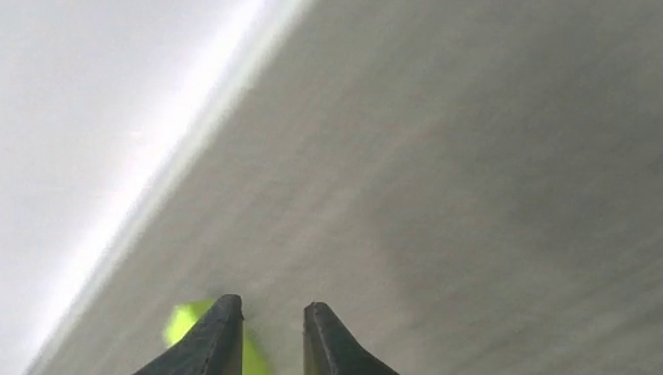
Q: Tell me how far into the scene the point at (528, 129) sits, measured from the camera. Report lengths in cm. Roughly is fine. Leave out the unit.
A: 17
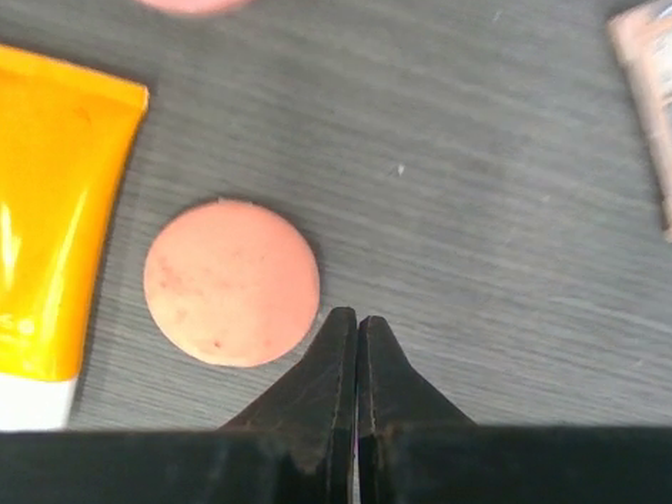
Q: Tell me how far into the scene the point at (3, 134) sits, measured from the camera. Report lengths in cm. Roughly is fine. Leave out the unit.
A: 17
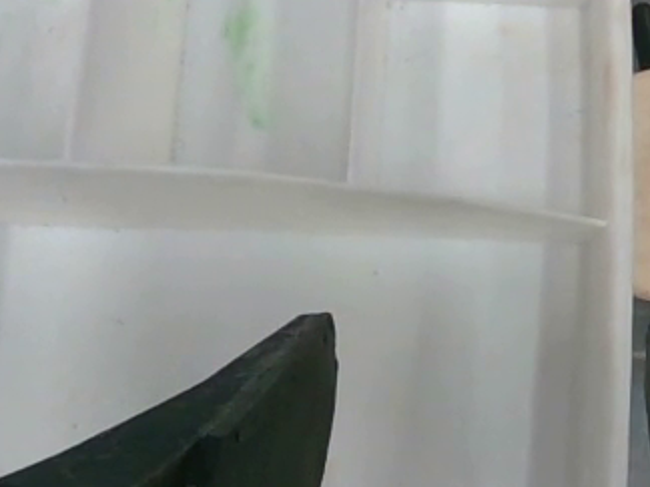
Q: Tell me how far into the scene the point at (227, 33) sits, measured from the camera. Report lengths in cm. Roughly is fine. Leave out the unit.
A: 22
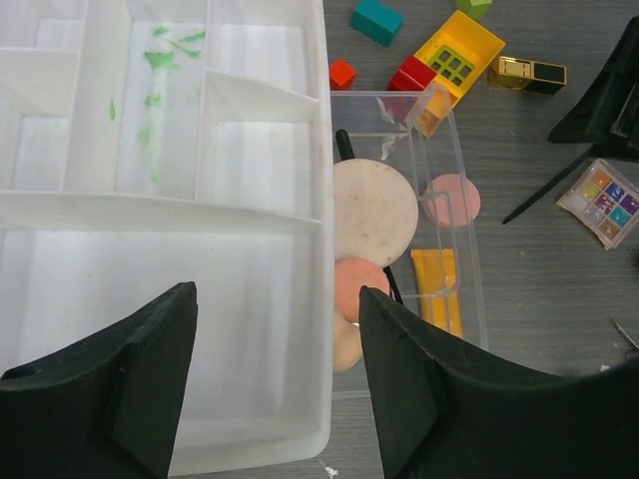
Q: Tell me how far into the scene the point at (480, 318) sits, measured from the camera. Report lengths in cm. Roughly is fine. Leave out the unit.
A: 38
